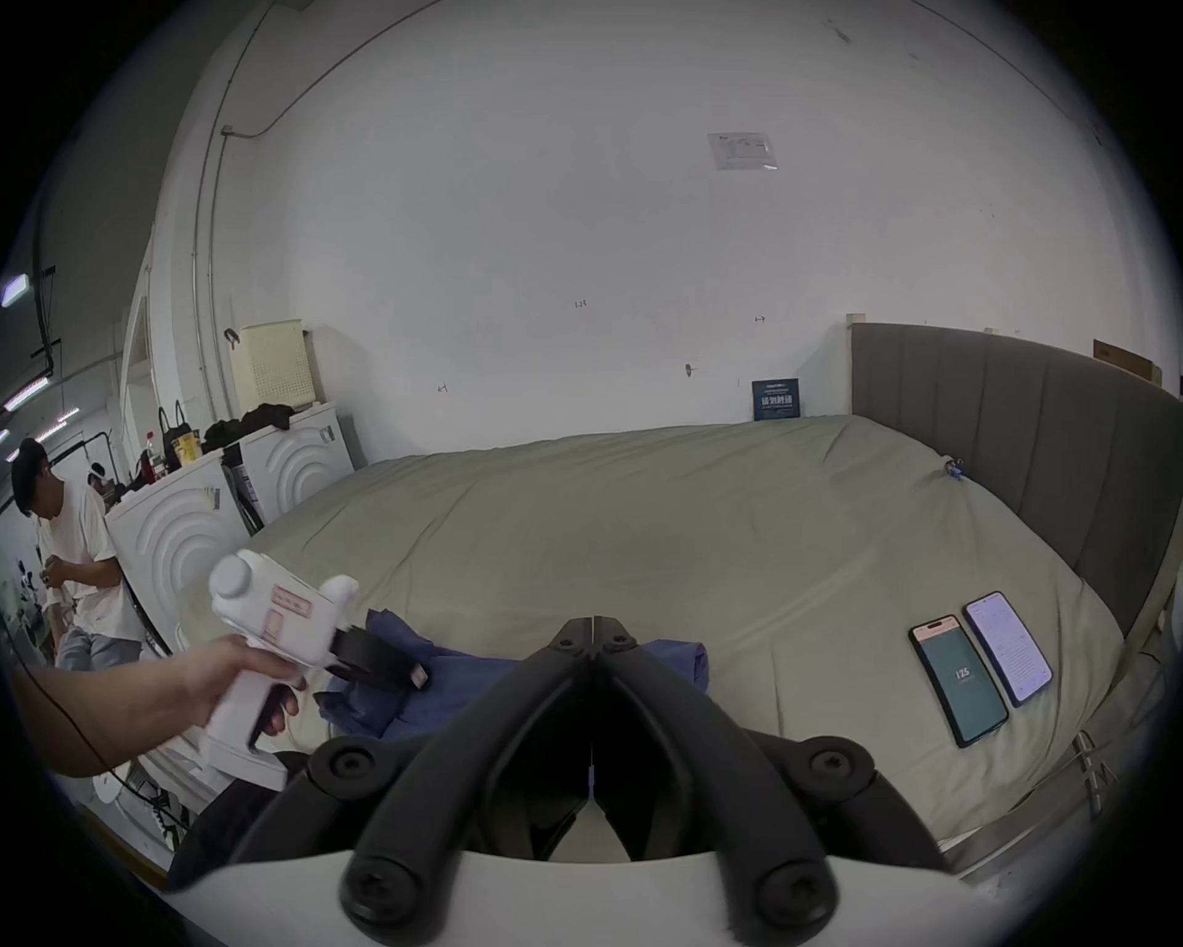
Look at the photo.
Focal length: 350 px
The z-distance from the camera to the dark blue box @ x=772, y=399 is 113cm.
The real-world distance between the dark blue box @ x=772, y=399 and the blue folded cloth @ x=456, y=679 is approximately 124cm.
